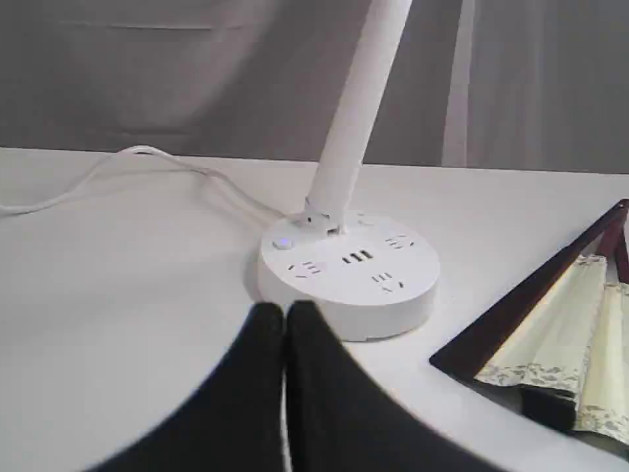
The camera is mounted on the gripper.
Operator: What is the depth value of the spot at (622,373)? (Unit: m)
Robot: 0.431 m
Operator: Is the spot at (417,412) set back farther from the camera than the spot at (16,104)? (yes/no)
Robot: no
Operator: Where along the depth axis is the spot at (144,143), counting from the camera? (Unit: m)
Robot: 1.507 m
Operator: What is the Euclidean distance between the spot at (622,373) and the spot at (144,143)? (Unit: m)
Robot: 1.304 m
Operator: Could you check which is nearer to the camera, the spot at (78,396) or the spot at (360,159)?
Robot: the spot at (78,396)
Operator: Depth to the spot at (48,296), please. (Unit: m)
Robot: 0.450 m
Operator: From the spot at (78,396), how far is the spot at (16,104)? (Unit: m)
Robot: 1.305 m
